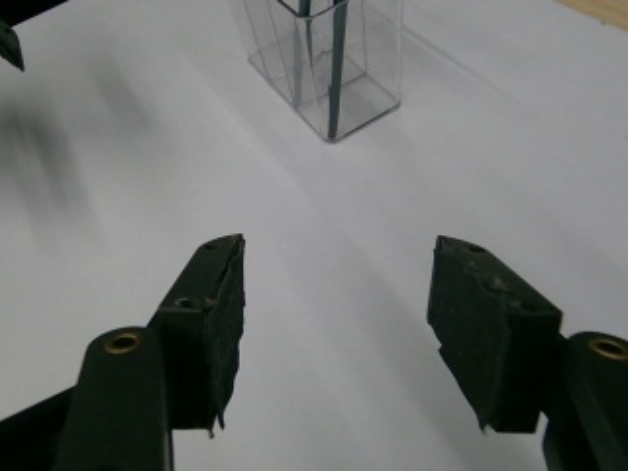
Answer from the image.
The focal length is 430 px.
Quick one: depth of the surface at (x=161, y=210)? Measure in millimetres. 271
Please determine how far apart the surface at (x=85, y=142) and the surface at (x=205, y=313) are. Measure in millimetres. 310
Of the surface at (x=138, y=57) and the surface at (x=0, y=26), which has the smaller depth? surface at (x=0, y=26)
Which one is closer to the lens, the surface at (x=85, y=142) or the surface at (x=205, y=313), in this image? surface at (x=205, y=313)
Tell me how far into the scene the surface at (x=242, y=138) sits, measured from the camera. Measure in millimetres. 294
